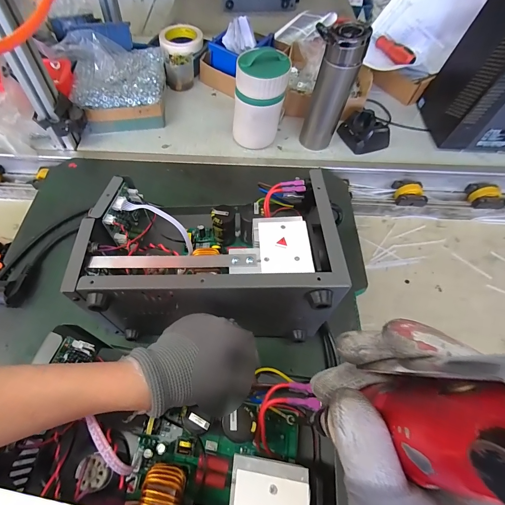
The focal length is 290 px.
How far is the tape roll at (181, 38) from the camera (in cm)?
71.6
